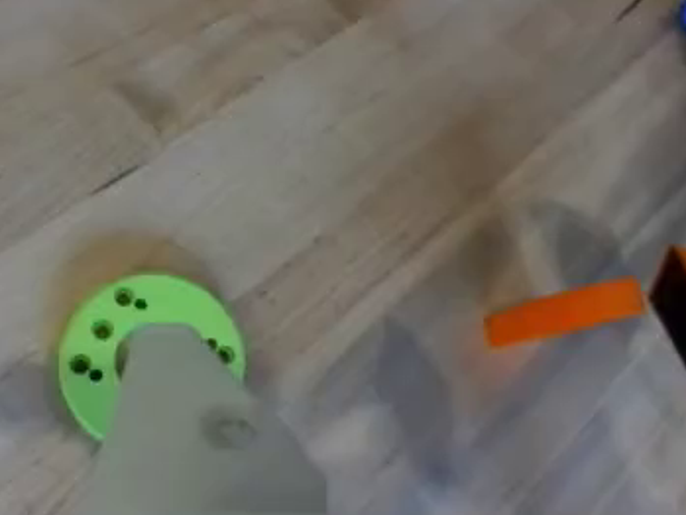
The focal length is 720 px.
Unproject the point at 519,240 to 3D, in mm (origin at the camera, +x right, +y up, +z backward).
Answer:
(117, 11, -478)

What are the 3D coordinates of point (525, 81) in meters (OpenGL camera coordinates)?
(0.133, 0.129, -0.532)

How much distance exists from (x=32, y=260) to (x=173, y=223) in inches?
3.03

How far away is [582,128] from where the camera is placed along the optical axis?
1.749ft

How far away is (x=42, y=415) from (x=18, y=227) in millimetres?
100

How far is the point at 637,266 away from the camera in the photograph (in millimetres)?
509

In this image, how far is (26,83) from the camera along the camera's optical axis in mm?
399

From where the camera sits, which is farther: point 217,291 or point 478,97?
point 478,97

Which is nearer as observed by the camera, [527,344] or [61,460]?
[61,460]

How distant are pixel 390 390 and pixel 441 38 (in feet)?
0.86

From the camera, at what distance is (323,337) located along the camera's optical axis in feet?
1.34

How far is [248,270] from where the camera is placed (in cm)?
40.7

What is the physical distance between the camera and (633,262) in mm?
509

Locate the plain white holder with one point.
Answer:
[197, 455]

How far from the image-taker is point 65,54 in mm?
413

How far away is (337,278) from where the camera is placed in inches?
16.72

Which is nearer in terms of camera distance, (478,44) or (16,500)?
(16,500)

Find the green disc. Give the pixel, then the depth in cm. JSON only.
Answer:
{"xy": [101, 350], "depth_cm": 35.7}

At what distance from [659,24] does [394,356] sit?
39.3 centimetres
